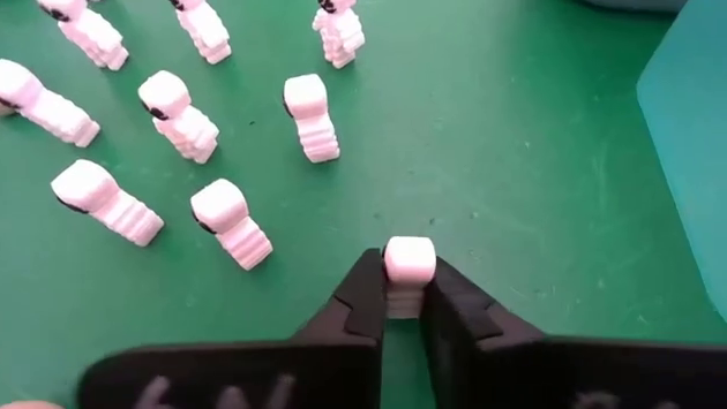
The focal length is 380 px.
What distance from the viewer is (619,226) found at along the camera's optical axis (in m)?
0.12

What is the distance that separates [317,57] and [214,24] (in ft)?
0.14

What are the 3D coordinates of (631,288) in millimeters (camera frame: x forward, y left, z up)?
(115, -83, -26)

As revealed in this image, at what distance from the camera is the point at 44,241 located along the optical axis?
0.12 meters

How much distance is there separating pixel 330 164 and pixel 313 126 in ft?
0.07

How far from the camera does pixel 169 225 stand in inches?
4.97

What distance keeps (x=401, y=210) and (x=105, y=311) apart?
0.321 ft

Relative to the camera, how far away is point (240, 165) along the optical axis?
13.6cm

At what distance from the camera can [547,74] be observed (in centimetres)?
15.2

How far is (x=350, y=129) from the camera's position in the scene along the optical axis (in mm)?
142

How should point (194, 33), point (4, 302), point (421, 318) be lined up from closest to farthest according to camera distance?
point (421, 318)
point (4, 302)
point (194, 33)

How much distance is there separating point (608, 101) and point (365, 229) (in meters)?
0.11

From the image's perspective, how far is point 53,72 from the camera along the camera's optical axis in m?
0.16

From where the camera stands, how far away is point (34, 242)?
125mm

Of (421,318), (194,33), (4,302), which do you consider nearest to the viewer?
(421,318)

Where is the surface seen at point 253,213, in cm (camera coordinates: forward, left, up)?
(12.7, 3.7, -0.3)

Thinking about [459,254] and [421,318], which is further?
[459,254]

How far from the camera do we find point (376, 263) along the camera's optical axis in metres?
0.10

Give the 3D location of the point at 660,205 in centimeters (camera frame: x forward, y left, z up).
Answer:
(12.6, -10.1, 0.0)

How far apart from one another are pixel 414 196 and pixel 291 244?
0.04 m

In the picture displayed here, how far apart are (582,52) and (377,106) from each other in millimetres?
91

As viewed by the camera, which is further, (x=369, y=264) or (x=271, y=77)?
(x=271, y=77)

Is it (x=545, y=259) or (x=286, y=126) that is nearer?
(x=545, y=259)
